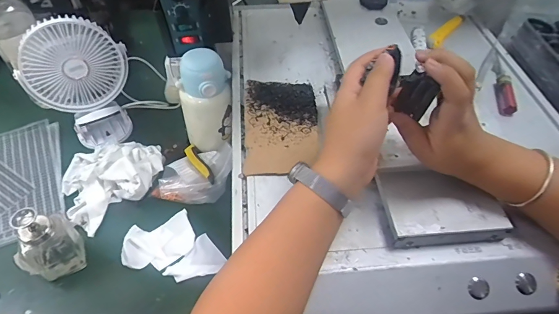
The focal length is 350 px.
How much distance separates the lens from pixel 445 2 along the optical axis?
586 mm

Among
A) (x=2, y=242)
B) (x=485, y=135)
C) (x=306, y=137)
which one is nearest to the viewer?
(x=485, y=135)

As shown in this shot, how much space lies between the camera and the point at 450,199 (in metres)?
0.38

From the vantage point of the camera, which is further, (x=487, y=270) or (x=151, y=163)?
(x=151, y=163)

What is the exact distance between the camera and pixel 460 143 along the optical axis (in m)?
0.33

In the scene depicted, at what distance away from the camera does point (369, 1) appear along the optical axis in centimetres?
60.5

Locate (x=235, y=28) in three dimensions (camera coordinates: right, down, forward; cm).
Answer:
(-7.9, -23.1, 63.6)

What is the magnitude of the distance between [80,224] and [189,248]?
0.548 ft

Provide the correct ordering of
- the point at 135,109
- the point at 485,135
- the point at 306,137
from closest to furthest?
the point at 485,135 → the point at 306,137 → the point at 135,109

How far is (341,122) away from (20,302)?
19.15 inches

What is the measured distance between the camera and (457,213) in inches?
14.48

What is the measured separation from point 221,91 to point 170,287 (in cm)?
29.2

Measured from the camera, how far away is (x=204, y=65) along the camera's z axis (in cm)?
52.3

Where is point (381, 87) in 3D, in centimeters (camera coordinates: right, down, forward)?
(8.7, -5.9, 30.1)

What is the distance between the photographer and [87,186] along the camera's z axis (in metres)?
0.56

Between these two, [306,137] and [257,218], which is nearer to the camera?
[257,218]

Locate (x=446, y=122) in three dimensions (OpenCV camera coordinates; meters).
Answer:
(0.145, -0.030, 0.307)

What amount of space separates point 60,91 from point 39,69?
4.3 cm

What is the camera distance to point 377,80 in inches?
11.93

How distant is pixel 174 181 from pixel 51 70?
259 millimetres

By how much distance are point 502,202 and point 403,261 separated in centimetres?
12.1

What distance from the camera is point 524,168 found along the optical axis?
13.98 inches
